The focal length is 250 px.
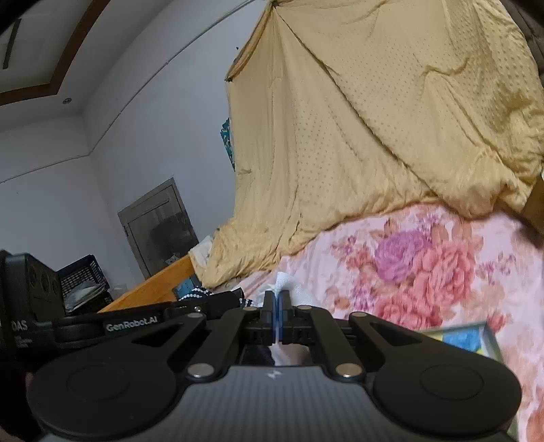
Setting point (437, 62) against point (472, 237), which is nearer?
point (472, 237)

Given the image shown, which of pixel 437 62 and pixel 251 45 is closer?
pixel 437 62

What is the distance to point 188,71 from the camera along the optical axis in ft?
3.878

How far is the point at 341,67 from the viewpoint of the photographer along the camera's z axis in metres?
0.727

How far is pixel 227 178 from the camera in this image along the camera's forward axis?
52.10 inches

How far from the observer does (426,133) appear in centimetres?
58.3

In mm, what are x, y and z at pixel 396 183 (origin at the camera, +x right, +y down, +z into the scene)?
(300, -130, 566)

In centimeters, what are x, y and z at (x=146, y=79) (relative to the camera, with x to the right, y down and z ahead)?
(-89.9, -108.9, 133.4)

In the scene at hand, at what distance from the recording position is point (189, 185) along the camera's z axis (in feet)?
4.831

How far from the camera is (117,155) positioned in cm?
173.2

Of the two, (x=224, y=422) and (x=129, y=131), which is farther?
(x=129, y=131)

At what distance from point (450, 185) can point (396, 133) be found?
25.5cm

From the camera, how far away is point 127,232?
6.682ft

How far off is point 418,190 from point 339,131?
0.335 metres

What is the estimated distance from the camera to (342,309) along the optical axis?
0.476 metres

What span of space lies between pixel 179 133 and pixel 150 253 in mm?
1097

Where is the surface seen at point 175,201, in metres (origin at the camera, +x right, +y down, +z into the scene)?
(-0.668, -0.229, 1.585)

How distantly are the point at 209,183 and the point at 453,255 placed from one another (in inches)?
50.03

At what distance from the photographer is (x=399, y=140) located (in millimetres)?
611

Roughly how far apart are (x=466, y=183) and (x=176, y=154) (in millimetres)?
1503

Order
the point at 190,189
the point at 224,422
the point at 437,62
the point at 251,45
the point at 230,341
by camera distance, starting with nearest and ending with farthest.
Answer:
1. the point at 224,422
2. the point at 230,341
3. the point at 437,62
4. the point at 251,45
5. the point at 190,189

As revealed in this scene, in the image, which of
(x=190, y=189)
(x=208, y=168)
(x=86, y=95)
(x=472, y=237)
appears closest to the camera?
(x=472, y=237)

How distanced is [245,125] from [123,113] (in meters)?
1.260
